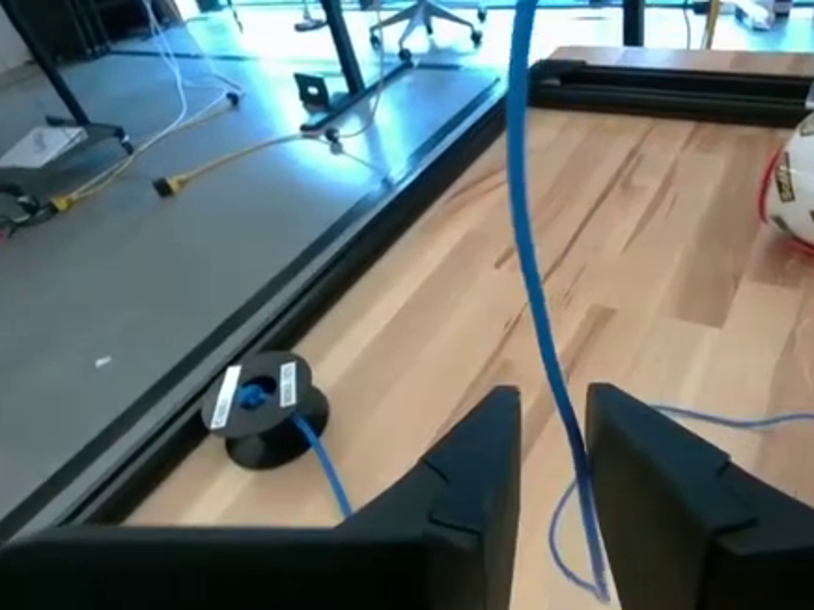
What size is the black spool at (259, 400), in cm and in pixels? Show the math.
Physical size ≈ 7.0 cm
Edges: (240, 363), (290, 459)
Size in pixels = sqrt((290 - 240)^2 + (459 - 363)^2) = 108 px
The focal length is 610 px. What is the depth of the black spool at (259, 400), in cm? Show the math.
Distance = focal length * physical size / size in pixels = 610 * 7.0 / 108 = 39.5 cm
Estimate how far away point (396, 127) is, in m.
2.676
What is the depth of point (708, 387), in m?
0.354
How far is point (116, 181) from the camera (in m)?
2.750
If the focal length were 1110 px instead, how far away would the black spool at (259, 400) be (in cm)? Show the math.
Distance = focal length * physical size / size in pixels = 1110 * 7.0 / 108 = 71.9 cm
